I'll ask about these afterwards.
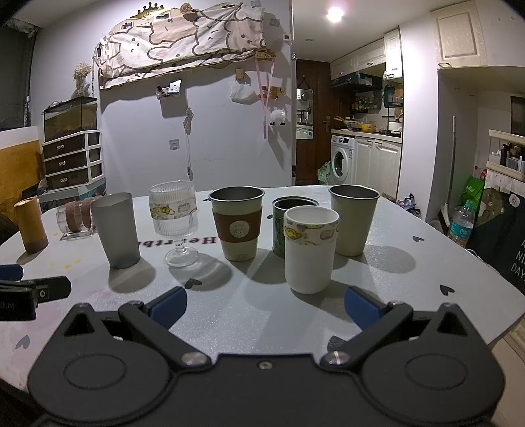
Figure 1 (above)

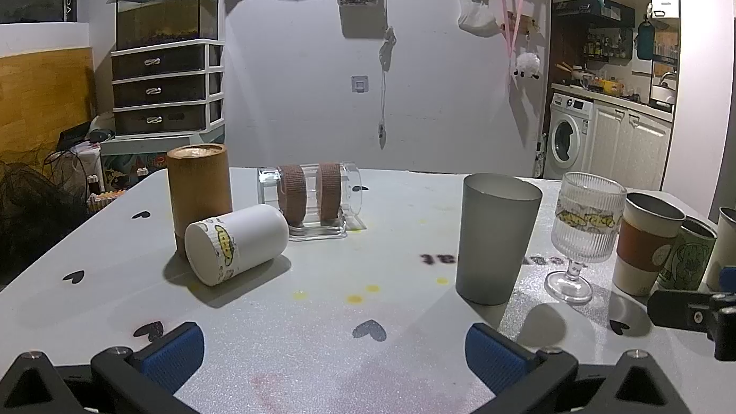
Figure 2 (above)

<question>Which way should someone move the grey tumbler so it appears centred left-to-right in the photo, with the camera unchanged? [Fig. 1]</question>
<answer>right</answer>
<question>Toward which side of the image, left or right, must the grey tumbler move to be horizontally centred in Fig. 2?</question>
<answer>left</answer>
